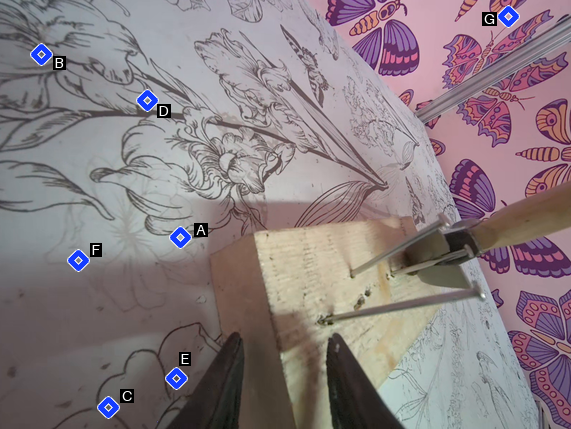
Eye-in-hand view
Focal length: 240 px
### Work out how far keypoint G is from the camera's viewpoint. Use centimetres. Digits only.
50.4

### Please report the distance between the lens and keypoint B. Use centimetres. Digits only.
10.1

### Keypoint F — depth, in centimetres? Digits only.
8.9

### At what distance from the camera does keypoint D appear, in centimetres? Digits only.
12.8

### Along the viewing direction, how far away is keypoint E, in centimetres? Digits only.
9.7

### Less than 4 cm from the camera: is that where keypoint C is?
no

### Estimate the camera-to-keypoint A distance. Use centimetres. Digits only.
11.6

